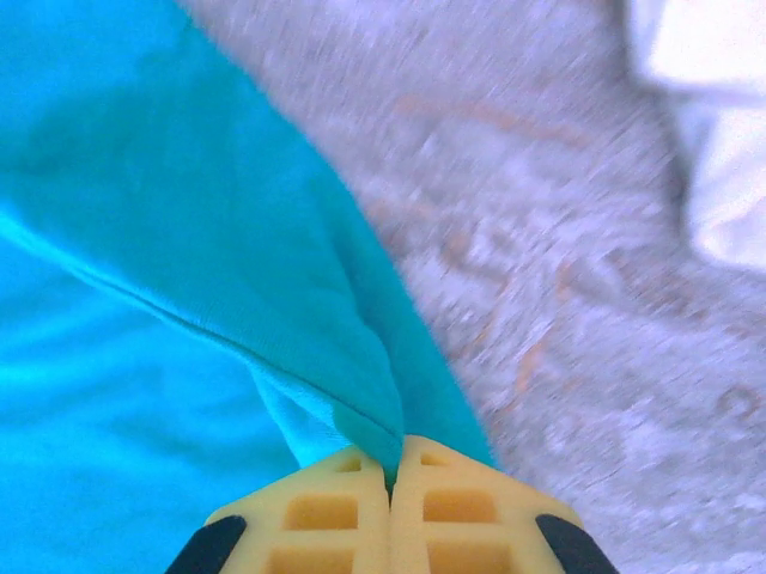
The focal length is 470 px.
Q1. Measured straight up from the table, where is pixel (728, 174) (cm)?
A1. 1.7cm

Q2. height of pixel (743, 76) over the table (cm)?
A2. 1.8cm

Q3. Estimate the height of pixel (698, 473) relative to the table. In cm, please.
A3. 0.0cm

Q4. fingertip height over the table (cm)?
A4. 6.0cm

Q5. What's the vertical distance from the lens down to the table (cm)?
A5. 15.1cm

